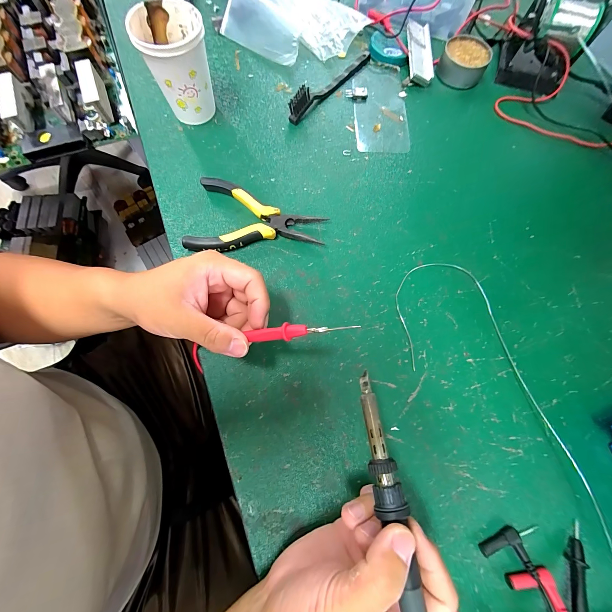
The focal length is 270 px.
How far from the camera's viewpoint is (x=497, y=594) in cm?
22.2

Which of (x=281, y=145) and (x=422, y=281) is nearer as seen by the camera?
(x=422, y=281)

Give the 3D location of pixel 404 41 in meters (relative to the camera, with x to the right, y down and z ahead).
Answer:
(0.139, -0.374, 0.381)

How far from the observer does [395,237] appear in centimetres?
31.3

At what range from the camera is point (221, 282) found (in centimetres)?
22.1

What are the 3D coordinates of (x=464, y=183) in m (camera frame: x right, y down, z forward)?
(0.199, -0.154, 0.340)

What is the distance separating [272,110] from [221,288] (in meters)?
0.28

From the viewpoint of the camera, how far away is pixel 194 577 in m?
0.35

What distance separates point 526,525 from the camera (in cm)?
23.5

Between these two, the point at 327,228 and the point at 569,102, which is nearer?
the point at 327,228

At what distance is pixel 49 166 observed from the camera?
1124 millimetres

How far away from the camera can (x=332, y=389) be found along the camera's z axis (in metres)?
0.26

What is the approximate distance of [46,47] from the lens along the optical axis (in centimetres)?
33.5

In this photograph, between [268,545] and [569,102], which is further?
[569,102]

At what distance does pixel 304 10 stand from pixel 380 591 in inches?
26.02

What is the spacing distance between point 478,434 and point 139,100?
1.840 feet

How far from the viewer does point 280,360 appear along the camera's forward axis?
0.27m

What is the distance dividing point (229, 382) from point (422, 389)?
189 mm

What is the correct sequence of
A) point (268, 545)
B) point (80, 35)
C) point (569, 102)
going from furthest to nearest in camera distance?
point (569, 102), point (80, 35), point (268, 545)

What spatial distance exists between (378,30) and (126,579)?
76.9 centimetres

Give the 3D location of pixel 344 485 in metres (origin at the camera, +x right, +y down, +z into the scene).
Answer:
(0.035, 0.159, 0.240)

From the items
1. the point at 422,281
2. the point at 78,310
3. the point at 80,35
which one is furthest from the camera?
the point at 80,35

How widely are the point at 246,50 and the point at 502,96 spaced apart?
0.37 metres
